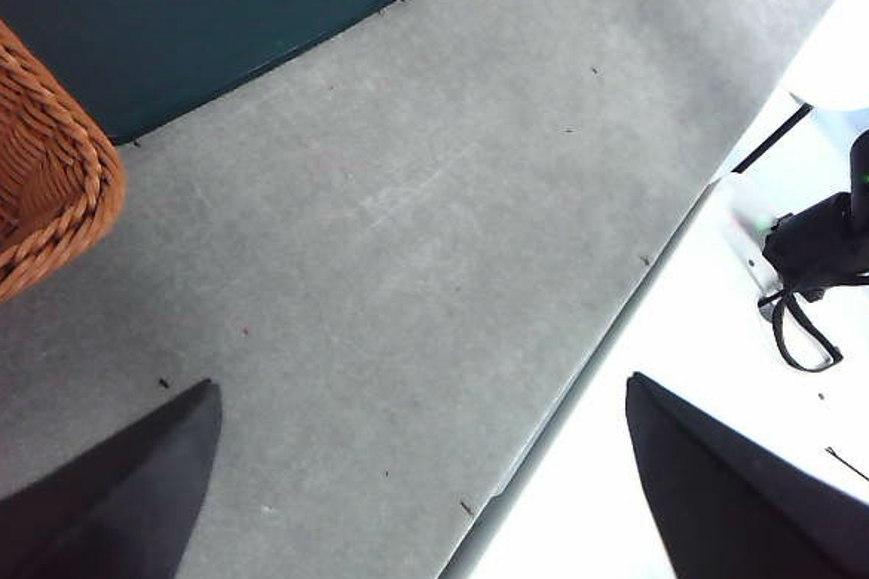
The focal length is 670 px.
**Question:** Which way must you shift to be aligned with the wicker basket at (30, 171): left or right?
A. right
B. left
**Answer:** B

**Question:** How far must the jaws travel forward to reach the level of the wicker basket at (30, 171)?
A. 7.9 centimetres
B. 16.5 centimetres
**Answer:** B

